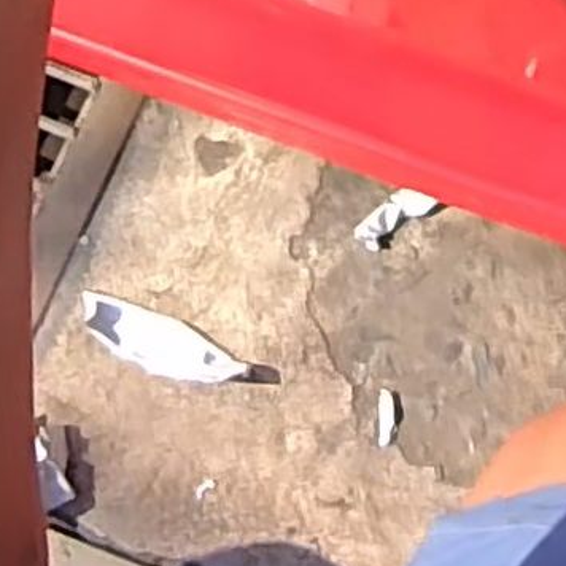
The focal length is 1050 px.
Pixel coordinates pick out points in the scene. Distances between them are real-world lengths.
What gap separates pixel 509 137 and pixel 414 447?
1.103 ft

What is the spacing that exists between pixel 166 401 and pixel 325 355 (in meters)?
0.127

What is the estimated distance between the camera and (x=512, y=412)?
0.779 metres

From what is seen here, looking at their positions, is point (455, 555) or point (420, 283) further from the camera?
point (420, 283)

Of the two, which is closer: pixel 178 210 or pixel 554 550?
pixel 554 550

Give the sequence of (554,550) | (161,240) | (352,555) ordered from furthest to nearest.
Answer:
(161,240), (352,555), (554,550)

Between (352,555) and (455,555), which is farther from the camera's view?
(352,555)

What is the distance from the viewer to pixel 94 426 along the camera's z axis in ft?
2.686

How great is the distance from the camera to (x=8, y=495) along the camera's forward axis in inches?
8.67

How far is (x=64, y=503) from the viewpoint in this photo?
2.605 ft

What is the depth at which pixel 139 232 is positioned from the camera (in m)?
0.856

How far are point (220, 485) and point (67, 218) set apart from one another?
0.832 ft

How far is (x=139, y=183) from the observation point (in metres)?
0.874

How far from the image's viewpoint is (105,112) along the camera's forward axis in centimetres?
90.6

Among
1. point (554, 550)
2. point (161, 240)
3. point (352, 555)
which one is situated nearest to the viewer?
point (554, 550)

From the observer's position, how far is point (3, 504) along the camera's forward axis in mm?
218

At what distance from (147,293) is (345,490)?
0.726 ft

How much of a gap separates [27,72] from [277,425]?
24.85 inches

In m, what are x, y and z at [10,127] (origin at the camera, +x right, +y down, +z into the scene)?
(-0.046, -0.026, 0.183)

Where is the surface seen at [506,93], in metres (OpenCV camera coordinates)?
(0.104, -0.088, 0.485)

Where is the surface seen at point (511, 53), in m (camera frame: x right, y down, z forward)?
(0.105, -0.105, 0.480)

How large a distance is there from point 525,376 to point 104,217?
36.2 centimetres

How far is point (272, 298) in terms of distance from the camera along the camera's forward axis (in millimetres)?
823
